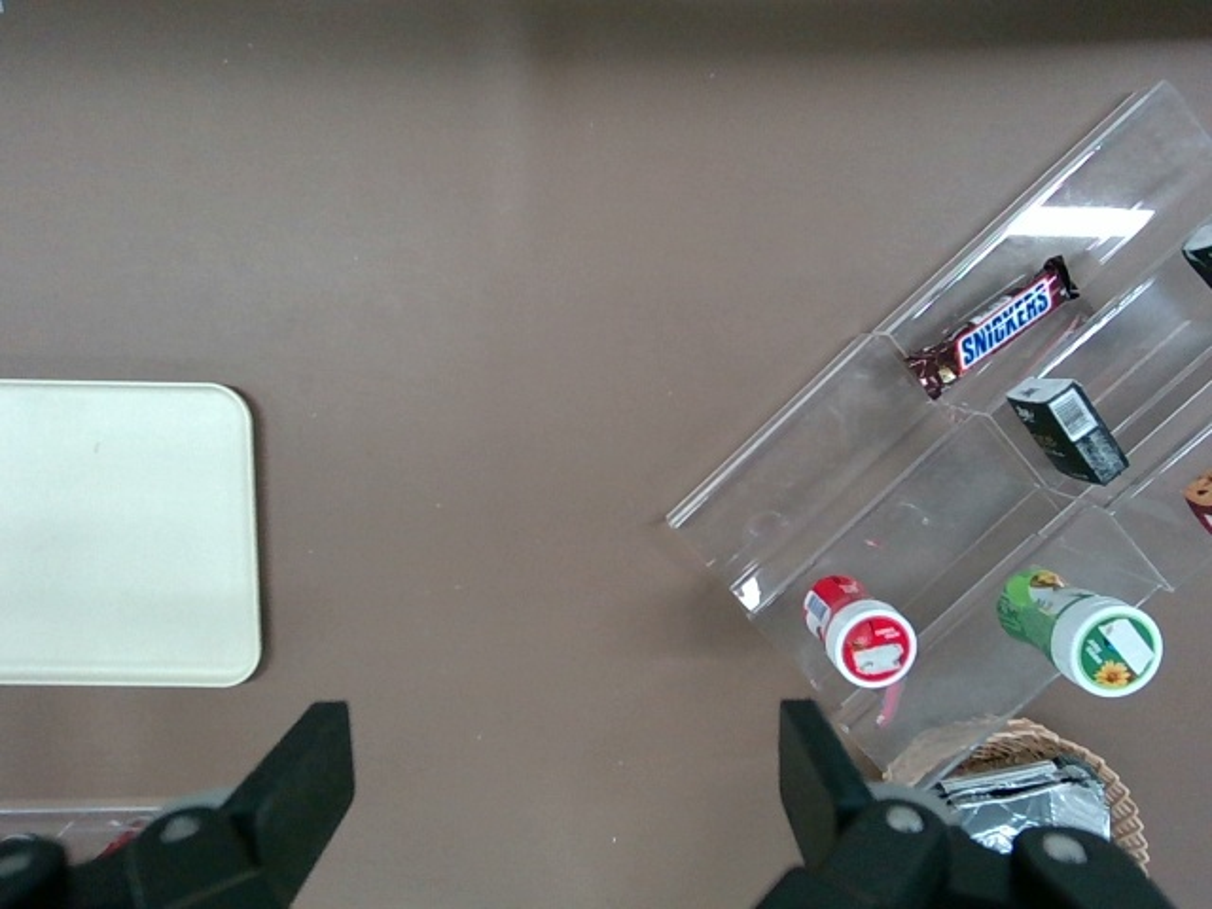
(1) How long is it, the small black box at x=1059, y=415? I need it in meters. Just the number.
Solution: 0.081
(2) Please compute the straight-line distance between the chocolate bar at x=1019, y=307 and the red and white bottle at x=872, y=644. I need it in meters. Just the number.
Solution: 0.285
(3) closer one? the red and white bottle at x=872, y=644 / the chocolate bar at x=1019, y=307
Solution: red and white bottle
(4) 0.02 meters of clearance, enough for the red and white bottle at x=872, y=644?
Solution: no
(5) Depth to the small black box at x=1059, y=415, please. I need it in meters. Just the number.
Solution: 0.482
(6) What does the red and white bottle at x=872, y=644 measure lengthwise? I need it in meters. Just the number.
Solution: 0.078
